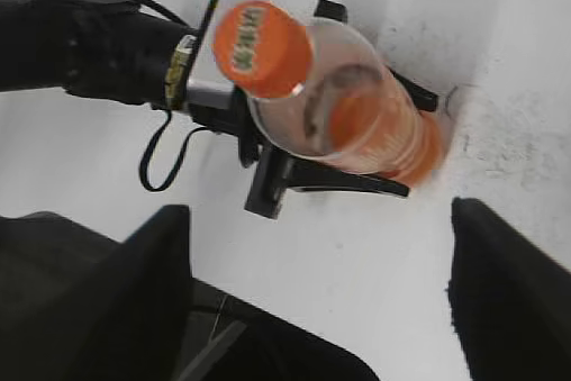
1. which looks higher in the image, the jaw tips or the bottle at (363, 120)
the bottle at (363, 120)
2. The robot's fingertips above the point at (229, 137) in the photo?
no
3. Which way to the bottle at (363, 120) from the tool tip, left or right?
right
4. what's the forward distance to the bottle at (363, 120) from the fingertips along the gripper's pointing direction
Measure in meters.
0.101
